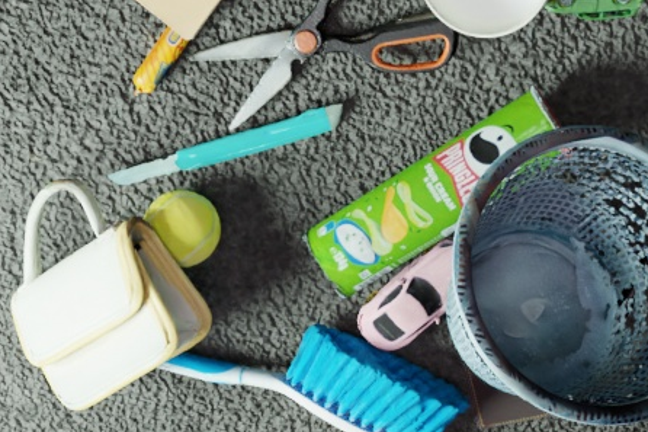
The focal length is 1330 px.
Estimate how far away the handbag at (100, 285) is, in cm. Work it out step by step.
Edge pixels: (33, 199), (157, 369)
True size across the line of sight ≈ 17.6 cm
Size in pixels = sqrt((157 - 33)^2 + (369 - 199)^2) = 210 px
Depth = focal length * true size / size in pixels = 1330 * 17.6 / 210 = 111.5 cm
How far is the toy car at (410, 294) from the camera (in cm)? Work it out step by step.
Edge pixels: (357, 328), (452, 252)
True size across the line of sight ≈ 10.8 cm
Size in pixels = sqrt((452 - 357)^2 + (328 - 252)^2) = 122 px
Depth = focal length * true size / size in pixels = 1330 * 10.8 / 122 = 117.7 cm
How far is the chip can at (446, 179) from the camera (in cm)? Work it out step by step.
Edge pixels: (320, 270), (554, 122)
True size across the line of sight ≈ 23.4 cm
Size in pixels = sqrt((554 - 320)^2 + (270 - 122)^2) = 277 px
Depth = focal length * true size / size in pixels = 1330 * 23.4 / 277 = 112.4 cm
